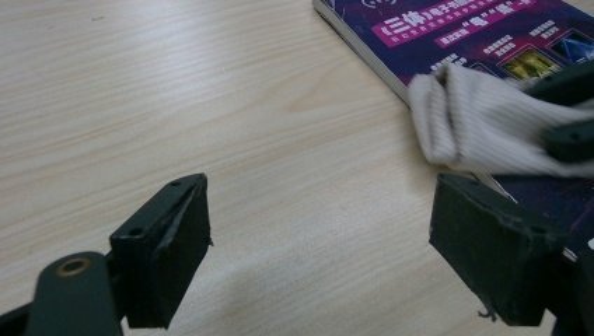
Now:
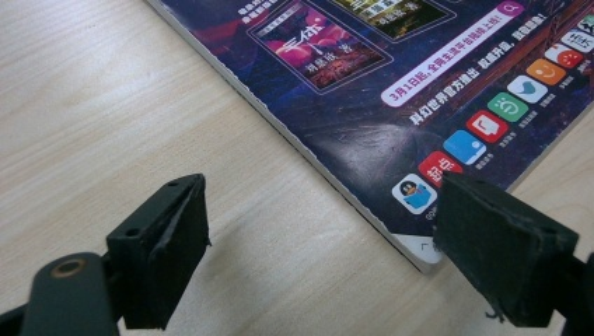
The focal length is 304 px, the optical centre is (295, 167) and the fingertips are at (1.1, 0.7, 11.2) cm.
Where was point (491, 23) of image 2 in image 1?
out of view
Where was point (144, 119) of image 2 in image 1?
[356, 137]
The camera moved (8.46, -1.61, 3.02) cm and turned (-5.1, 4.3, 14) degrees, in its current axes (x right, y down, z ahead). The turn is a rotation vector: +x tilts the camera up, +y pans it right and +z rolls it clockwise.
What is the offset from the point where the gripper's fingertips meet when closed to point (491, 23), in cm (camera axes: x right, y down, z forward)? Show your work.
Match in image 1: out of view, so can't triangulate
Depth ≈ 15.1 cm
Right of the camera ≈ 9.8 cm
Down from the camera ≈ -7.3 cm
From the fingertips = (right, down, depth) - fingertips = (9.8, -7.3, 15.1) - (1.1, 0.7, 11.2) = (8.7, -8.0, 3.9) cm
Between the fingers? no
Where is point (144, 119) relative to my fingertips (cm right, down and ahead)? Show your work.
Match in image 1: (356, 137)
Lens distortion: small
Without the rotation = (356, 137) rotated by (5.1, -4.3, -14) degrees = (321, 99)
Shift in x = 321 - 144 = 177 px
Pixels from centre = 321 - 295 = 26 px
Depth = (focal length * move right - pixels from centre * move ahead) / shift = (304 * 8.46 - 26 * 3.02) / 177 = (2571.84 - 78.52) / 177 = 2493.32 / 177 = 14.1 cm
Right of the camera = (x - centre x) * depth / focal length = (144 - 295) * 14.1 / 304 = -7.0 cm
Down from the camera = (y - centre y) * depth / focal length = (119 - 167) * 14.1 / 304 = -2.2 cm
From the fingertips = (right, down, depth) - fingertips = (-7.0, -2.2, 14.1) - (1.1, 0.7, 11.2) = (-8.1, -2.9, 2.9) cm
Between the fingers? no
